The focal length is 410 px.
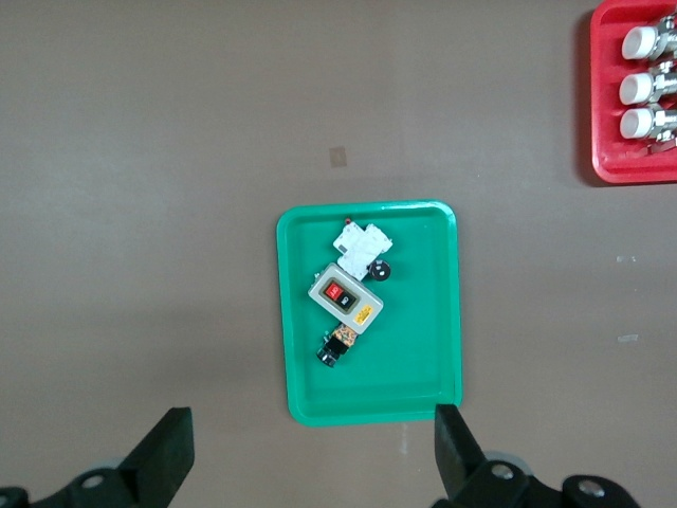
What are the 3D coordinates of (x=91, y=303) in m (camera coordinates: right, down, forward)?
(-0.386, 0.069, 0.626)

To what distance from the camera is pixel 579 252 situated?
0.633m

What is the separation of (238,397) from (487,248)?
1.481 ft

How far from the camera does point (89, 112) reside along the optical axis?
1.981 feet

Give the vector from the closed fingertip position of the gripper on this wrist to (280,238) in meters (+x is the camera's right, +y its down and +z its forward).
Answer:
(-0.078, -0.091, 0.428)

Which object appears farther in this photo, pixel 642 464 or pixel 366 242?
pixel 642 464

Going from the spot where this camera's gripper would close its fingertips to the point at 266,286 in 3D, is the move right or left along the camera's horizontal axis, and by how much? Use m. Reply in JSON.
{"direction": "left", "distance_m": 0.106}

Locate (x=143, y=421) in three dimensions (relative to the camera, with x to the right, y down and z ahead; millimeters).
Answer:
(-314, 258, 643)

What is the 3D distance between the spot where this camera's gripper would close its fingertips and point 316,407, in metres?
0.497

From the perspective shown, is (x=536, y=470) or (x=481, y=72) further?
(x=536, y=470)

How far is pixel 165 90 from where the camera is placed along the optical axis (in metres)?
0.603

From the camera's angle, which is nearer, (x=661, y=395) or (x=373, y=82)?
(x=373, y=82)

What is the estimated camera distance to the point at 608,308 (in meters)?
0.641

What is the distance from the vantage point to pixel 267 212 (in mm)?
620

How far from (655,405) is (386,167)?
577 millimetres

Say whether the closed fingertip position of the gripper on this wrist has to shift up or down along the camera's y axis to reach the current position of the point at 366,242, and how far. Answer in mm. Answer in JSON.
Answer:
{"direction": "up", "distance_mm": 85}

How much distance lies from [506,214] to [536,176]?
7.4cm

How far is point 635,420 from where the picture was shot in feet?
2.155

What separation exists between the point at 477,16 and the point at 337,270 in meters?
0.429

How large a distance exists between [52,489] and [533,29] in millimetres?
1031

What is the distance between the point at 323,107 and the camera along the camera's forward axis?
609 mm

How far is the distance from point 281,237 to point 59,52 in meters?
0.425

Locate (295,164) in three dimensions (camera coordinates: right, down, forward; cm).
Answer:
(-6.9, -14.1, 61.5)

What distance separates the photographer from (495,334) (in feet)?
2.104

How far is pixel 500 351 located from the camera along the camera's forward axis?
0.644 meters
